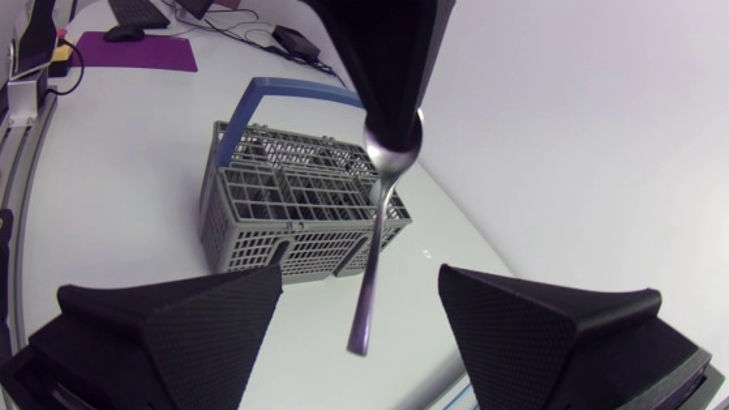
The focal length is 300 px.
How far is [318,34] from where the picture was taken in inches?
44.05

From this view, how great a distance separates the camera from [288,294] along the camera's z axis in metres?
0.333

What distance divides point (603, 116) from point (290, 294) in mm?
726

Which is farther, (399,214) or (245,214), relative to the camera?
(399,214)

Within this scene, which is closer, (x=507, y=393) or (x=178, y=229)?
(x=507, y=393)

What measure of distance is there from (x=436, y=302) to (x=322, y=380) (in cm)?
24.7

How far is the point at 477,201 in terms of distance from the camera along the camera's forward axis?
2.454 ft

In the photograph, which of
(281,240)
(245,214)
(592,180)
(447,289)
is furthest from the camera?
(592,180)

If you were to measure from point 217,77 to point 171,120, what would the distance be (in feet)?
0.799

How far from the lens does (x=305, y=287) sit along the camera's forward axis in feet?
1.163

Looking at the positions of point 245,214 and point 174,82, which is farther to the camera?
point 174,82

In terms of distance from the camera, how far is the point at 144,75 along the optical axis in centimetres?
45.6

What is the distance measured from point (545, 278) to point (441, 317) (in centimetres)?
38.6

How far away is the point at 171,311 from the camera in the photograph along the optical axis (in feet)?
0.148

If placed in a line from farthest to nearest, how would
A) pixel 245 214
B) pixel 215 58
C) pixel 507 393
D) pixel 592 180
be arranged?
pixel 215 58 → pixel 592 180 → pixel 245 214 → pixel 507 393

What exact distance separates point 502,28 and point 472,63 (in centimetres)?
13.7

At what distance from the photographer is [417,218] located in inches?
24.43

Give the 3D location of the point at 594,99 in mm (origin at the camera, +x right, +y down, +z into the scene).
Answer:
(535, -238, 504)

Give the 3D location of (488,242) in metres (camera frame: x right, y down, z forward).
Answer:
(0.328, 0.100, 0.735)

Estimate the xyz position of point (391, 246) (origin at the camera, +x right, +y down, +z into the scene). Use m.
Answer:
(0.047, 0.071, 0.507)

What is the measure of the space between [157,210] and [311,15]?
4.012 ft

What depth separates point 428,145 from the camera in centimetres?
83.3

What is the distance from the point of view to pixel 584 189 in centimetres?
55.5
